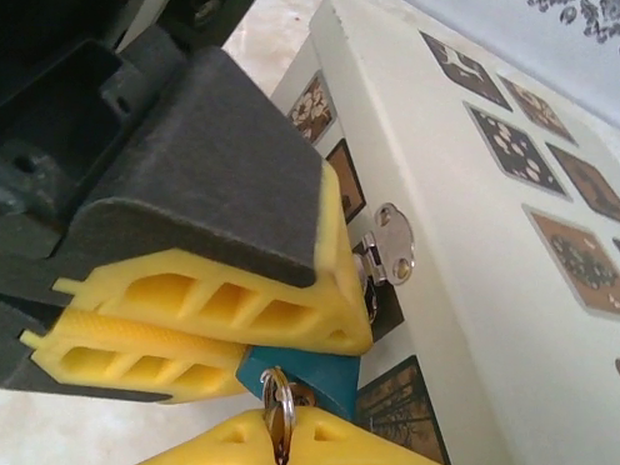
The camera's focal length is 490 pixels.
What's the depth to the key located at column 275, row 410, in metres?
The depth is 0.085 m.

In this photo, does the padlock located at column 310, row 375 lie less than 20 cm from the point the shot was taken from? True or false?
True

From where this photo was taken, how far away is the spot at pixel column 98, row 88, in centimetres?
I'd say 7.6 cm.

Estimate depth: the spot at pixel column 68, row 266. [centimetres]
Estimated at 6.4 cm.

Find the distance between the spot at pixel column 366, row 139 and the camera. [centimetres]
13.8 cm or so.

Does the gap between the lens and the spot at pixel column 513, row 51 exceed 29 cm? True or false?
True

